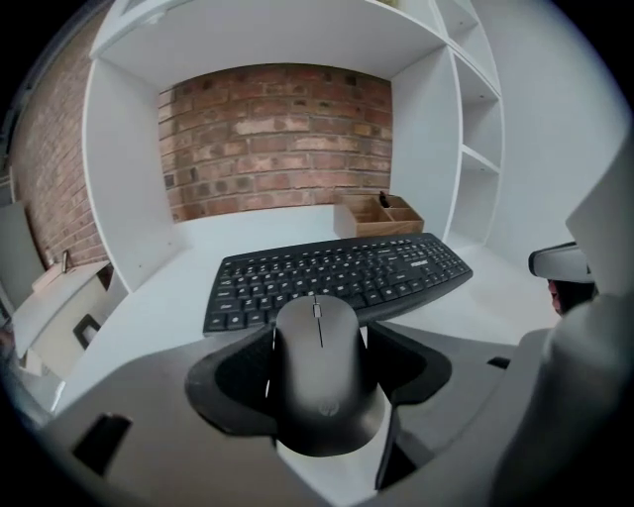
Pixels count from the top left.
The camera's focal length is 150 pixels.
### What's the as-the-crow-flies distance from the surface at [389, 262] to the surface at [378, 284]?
roughly 54 millimetres

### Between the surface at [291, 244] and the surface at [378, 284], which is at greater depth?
the surface at [291, 244]

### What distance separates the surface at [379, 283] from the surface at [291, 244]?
roughly 280 millimetres

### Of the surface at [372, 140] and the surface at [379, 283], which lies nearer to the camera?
the surface at [379, 283]

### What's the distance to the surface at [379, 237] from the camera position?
roughly 282 millimetres

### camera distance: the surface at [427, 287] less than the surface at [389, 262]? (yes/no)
yes

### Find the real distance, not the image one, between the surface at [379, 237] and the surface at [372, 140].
roughly 397 millimetres

